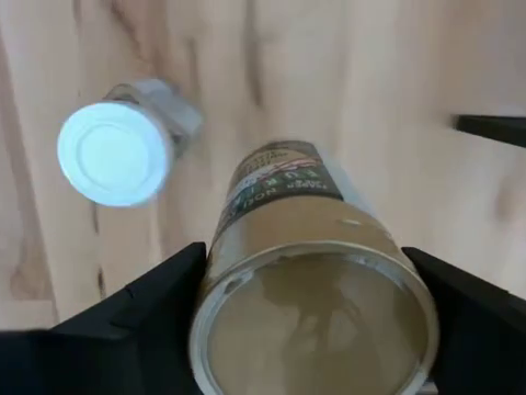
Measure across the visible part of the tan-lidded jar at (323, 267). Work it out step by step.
Actual size ≈ 4.7 cm
Edge pixels: (207, 267), (414, 267)
Size in pixels = 414 − 207 = 207 px
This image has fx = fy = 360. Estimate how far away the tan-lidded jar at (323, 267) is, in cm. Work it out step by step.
Distance = focal length × actual size / size in pixels = 360 × 4.7 / 207 = 8.2 cm
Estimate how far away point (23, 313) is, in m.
0.298
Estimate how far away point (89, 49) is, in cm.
22.8
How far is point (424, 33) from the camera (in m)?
0.242
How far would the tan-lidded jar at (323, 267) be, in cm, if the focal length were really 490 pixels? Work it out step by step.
Distance = focal length × actual size / size in pixels = 490 × 4.7 / 207 = 11.1 cm
